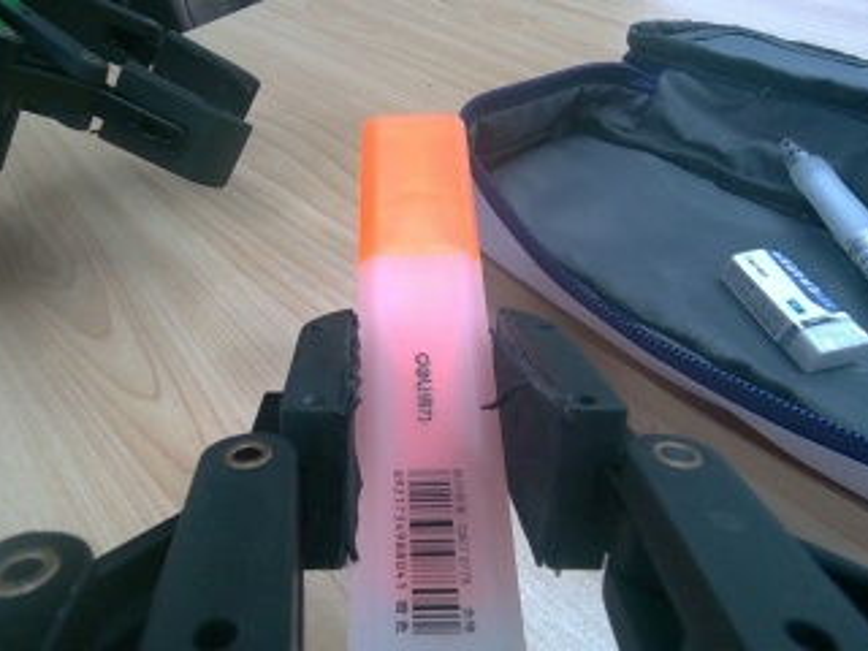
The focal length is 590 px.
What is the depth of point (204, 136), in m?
0.177
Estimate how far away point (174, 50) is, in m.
0.228
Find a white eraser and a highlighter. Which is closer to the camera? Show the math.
White eraser: at (801, 318), depth ≈ 17.4 cm
Highlighter: at (435, 600), depth ≈ 7.1 cm
Depths: 7.1 < 17.4
Answer: highlighter
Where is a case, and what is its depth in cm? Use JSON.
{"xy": [633, 185], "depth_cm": 23.3}
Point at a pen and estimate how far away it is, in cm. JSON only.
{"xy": [861, 237], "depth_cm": 18.8}
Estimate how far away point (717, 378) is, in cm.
14.2
